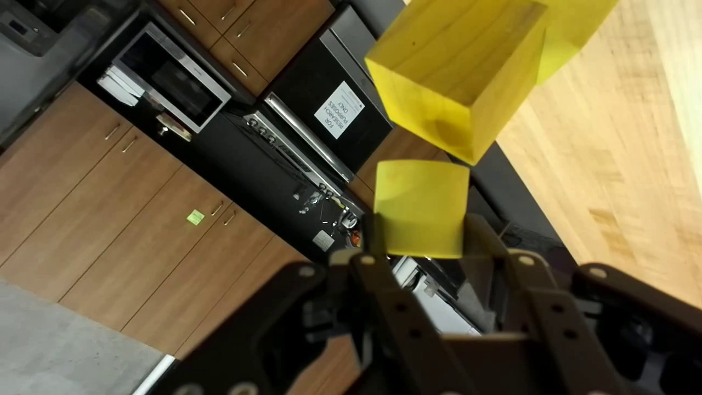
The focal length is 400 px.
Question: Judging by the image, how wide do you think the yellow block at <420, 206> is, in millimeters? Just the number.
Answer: 37

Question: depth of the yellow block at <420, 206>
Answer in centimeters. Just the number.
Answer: 15.4

